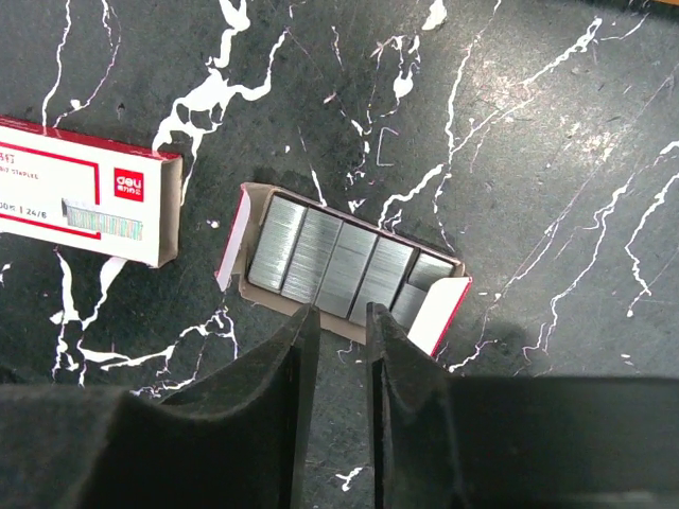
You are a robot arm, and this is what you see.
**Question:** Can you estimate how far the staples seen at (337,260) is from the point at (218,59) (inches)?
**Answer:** 3.0 in.

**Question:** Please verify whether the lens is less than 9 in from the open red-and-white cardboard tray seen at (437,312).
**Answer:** Yes.

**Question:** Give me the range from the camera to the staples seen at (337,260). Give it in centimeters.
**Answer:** 16.1 cm.

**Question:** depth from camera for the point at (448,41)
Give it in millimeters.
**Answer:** 139 mm.

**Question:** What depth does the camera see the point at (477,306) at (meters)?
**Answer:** 0.166 m.

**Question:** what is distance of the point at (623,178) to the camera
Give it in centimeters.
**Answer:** 14.4 cm.

